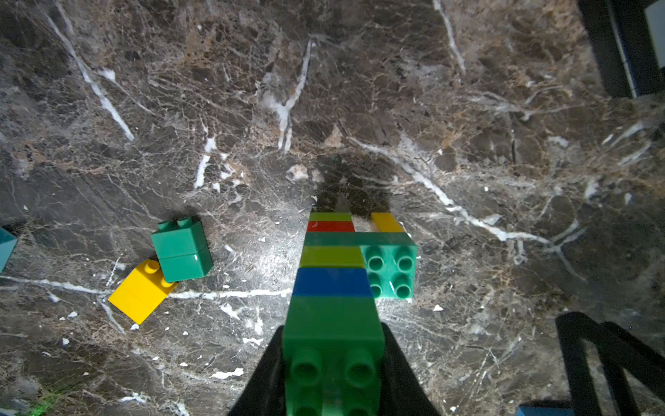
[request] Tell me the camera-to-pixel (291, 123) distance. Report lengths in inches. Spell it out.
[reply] seven inches
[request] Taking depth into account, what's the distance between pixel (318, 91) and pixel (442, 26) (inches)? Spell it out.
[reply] four inches
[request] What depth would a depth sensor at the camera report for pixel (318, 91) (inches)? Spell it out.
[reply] six inches
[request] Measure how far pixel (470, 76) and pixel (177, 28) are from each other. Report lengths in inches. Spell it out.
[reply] eight inches
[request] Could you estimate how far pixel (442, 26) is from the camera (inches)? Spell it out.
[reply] six inches
